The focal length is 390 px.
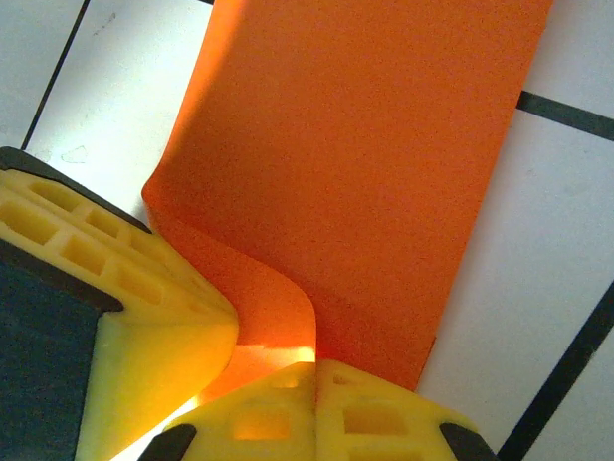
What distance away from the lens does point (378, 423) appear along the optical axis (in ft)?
0.234

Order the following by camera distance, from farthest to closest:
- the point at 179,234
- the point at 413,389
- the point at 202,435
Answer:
the point at 179,234
the point at 413,389
the point at 202,435

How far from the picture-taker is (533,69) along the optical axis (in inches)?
3.28

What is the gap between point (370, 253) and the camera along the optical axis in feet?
0.301

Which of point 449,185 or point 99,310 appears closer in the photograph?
point 99,310

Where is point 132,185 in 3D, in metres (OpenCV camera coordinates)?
(-0.059, -0.015, 0.133)

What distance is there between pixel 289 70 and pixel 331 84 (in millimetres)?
14

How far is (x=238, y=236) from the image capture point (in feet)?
0.357

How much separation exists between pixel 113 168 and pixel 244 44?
64mm

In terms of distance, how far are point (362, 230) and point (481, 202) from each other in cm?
2.7

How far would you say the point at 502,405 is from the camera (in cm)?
7.8

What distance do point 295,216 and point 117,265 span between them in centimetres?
4.3

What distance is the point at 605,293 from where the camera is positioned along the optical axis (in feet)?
0.239

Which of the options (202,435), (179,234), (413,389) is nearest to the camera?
(202,435)

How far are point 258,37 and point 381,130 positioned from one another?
4.9cm

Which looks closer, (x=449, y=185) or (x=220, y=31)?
(x=449, y=185)

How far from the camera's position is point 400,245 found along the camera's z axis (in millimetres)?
89

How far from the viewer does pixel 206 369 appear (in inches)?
3.62

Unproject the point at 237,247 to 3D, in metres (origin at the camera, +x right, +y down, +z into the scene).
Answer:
(-0.019, 0.005, 0.109)

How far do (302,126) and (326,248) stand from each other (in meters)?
0.033

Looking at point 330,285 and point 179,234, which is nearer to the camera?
point 330,285

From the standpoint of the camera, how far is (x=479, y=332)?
3.20 inches

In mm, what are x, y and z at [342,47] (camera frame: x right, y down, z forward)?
(9, -47, 101)
